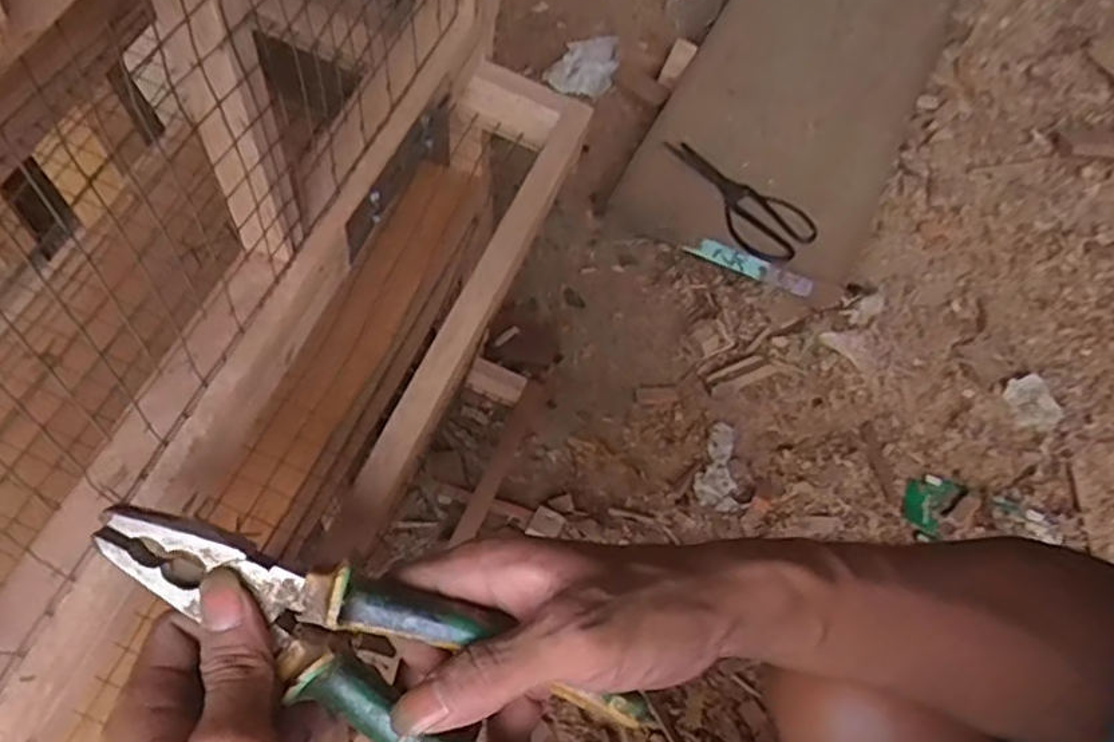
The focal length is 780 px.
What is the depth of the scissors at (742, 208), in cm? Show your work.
Edge pixels: (664, 145), (818, 234)
Real size across the line of sight ≈ 20.3 cm
Size in the image = sqrt((818 - 664)^2 + (234 - 145)^2) = 178 px
Depth = focal length * real size / size in the image = 780 * 20.3 / 178 = 89.0 cm
